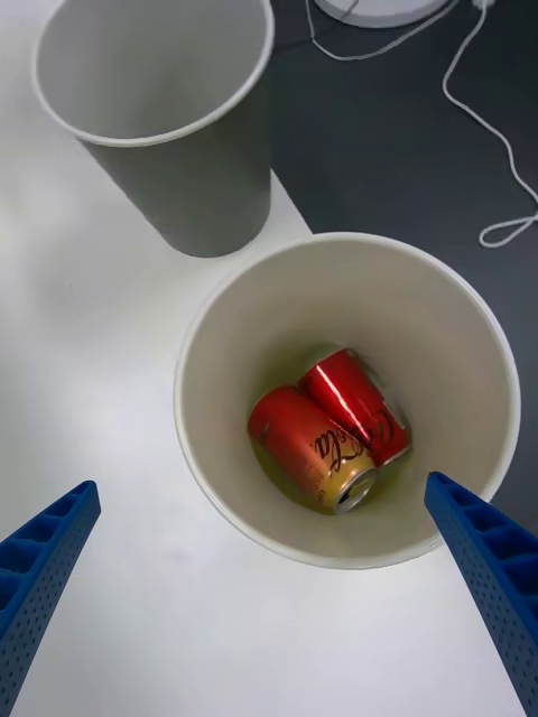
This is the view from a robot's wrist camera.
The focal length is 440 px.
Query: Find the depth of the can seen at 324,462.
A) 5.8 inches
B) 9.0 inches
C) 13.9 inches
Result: C
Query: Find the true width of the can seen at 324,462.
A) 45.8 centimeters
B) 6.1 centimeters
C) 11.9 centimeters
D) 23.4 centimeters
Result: B
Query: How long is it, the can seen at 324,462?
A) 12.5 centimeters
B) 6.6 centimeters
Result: A
